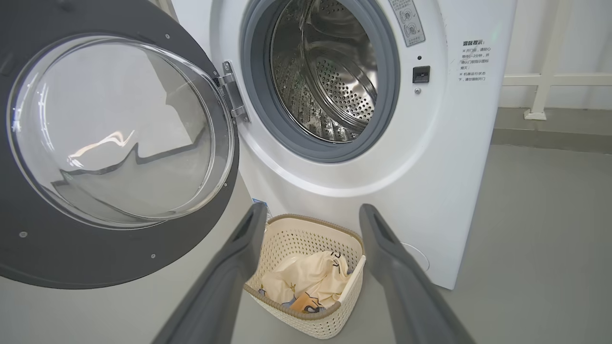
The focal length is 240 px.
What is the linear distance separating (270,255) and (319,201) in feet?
0.670

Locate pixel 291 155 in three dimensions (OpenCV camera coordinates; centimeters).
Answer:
(-3.0, -4.1, 54.9)

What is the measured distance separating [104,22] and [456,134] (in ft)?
1.680

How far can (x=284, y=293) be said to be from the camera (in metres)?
0.532

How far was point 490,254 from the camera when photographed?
0.543 metres

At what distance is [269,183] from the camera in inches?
24.88

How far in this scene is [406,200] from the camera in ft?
1.365

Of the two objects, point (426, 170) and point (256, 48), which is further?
point (256, 48)

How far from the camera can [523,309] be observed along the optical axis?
43.0cm

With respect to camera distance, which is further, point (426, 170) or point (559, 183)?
point (559, 183)

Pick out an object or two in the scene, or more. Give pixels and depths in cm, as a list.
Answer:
- basket (306, 237): 62.4 cm
- hinge (234, 96): 51.8 cm

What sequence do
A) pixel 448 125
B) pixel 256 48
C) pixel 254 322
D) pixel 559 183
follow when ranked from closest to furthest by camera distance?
1. pixel 448 125
2. pixel 256 48
3. pixel 254 322
4. pixel 559 183

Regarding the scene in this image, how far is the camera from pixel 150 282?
70.4 cm

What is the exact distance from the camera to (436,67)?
0.297 meters

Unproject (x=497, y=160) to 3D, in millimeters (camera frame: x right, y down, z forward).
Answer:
(717, -46, 850)

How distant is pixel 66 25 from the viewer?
28.0 cm

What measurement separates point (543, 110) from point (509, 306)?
3.010 feet

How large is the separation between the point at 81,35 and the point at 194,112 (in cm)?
19.3
